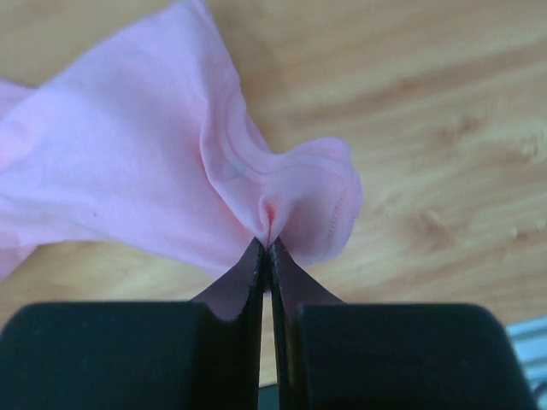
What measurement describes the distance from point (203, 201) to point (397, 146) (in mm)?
200

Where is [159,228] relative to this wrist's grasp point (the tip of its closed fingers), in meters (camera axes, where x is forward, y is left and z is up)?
(0.091, 0.079, 0.002)

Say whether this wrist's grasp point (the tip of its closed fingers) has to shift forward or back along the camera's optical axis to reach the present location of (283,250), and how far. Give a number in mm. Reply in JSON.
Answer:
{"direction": "back", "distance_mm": 20}

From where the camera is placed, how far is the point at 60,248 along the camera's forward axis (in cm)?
35.1

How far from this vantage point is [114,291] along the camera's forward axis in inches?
13.83

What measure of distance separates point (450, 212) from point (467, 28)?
174 millimetres

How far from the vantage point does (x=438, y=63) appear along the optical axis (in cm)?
31.2

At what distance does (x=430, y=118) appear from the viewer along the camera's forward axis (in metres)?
0.316

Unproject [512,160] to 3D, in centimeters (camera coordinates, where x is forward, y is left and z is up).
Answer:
(31.5, -23.4, 4.2)

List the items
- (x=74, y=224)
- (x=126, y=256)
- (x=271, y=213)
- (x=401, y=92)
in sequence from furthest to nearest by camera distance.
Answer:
(x=126, y=256), (x=401, y=92), (x=74, y=224), (x=271, y=213)

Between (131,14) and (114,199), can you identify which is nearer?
(114,199)

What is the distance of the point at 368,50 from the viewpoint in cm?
31.5

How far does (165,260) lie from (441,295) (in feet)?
0.932

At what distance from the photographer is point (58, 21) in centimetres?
33.1

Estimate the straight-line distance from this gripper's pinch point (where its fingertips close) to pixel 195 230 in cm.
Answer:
9.9

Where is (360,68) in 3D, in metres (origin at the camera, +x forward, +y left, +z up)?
(0.317, -0.087, 0.130)

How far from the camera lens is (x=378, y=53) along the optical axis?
0.314 m

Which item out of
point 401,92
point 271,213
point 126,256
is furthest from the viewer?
point 126,256

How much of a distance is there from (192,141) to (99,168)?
7.5cm

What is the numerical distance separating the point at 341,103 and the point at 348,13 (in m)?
0.085

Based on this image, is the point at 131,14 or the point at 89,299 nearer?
the point at 131,14

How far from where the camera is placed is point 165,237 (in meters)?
0.241

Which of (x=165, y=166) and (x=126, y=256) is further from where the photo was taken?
(x=126, y=256)

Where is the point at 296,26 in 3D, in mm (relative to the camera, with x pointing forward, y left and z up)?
(317, -25, 171)

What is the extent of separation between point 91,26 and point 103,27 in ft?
0.044

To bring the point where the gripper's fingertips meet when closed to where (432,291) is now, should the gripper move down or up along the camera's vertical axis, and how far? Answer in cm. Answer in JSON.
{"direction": "down", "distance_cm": 6.8}

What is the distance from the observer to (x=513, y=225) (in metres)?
0.320
